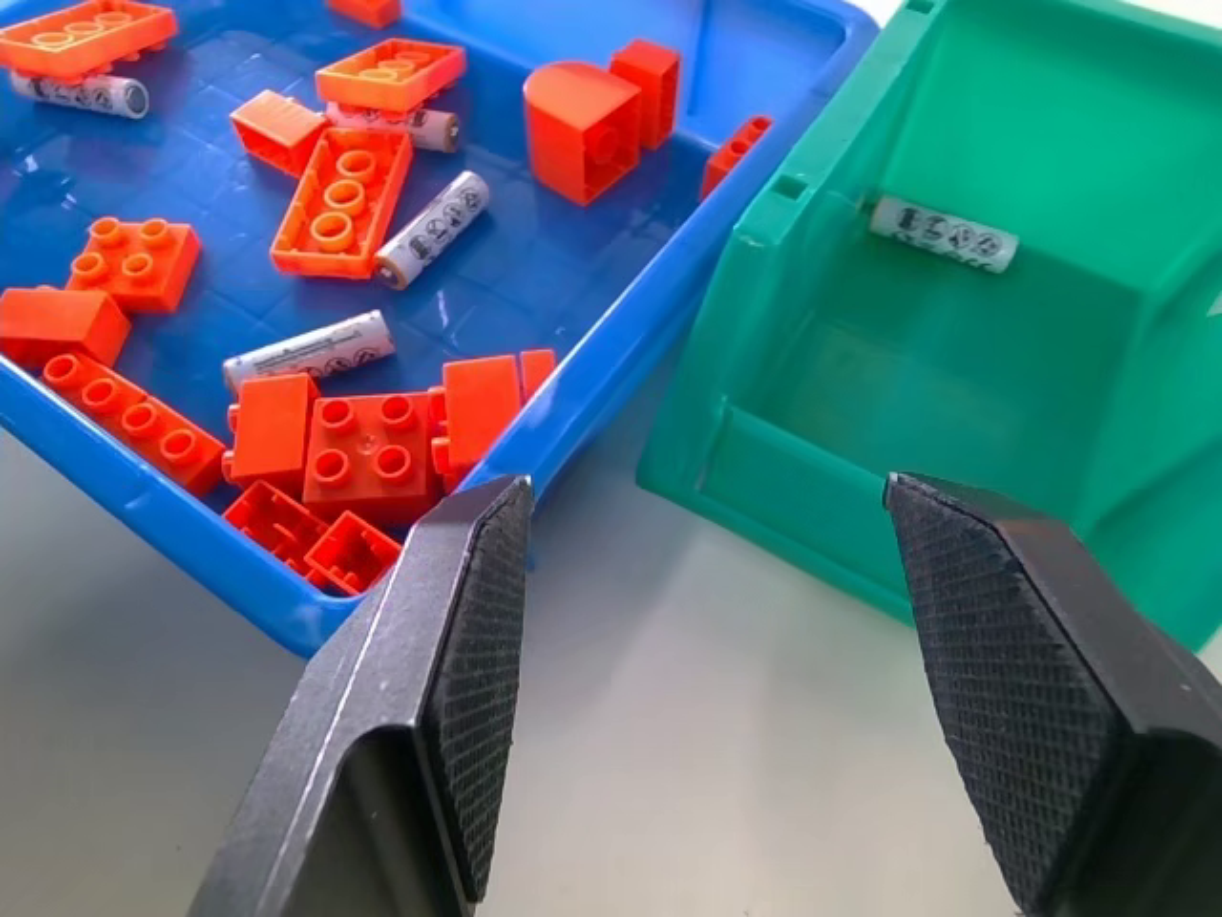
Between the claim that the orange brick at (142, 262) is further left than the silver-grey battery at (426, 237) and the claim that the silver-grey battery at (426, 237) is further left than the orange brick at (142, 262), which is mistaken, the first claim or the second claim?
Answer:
the second claim
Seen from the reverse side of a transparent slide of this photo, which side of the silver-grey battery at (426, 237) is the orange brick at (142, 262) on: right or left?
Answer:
right
